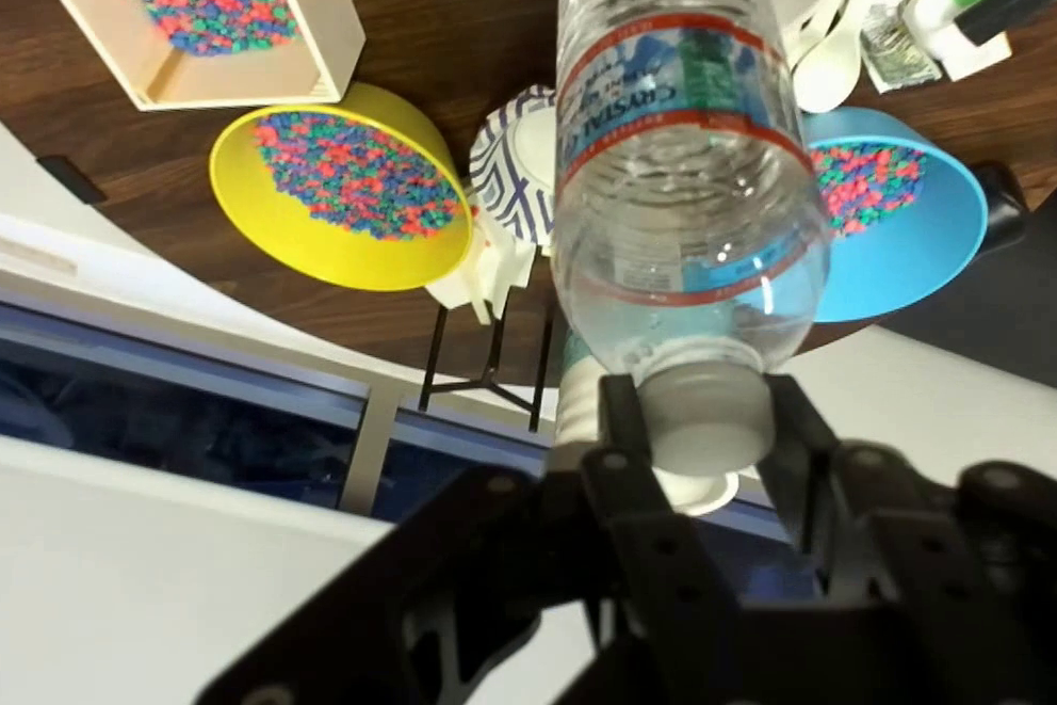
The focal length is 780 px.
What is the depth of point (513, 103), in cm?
48.4
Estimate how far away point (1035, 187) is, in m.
0.548
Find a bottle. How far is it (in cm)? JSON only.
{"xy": [689, 223], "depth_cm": 16.3}
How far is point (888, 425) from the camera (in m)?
1.588
